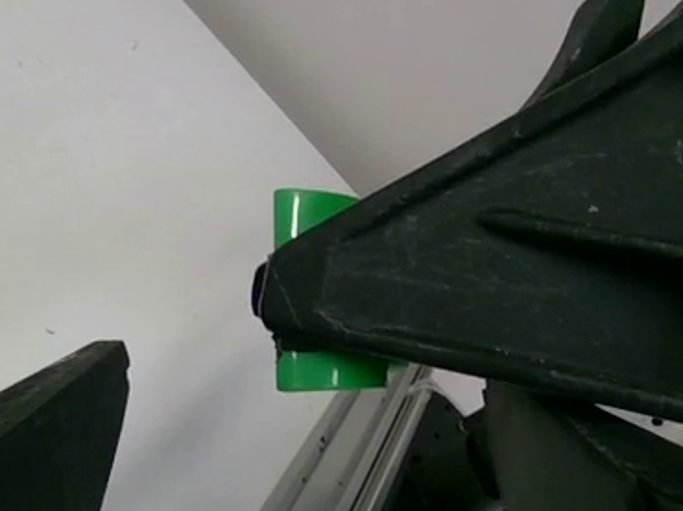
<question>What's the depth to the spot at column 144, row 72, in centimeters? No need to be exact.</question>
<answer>Its depth is about 63 cm.</answer>
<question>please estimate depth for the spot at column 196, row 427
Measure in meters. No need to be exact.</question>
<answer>Depth: 0.46 m.</answer>
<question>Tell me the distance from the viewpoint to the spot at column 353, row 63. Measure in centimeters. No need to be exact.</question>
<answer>The spot at column 353, row 63 sits about 76 cm away.</answer>
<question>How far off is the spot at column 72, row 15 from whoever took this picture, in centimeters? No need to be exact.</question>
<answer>It's roughly 61 cm from the lens.</answer>
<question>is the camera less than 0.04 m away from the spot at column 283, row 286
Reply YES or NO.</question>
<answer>NO</answer>
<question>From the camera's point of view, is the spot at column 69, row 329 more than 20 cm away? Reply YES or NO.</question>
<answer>YES</answer>
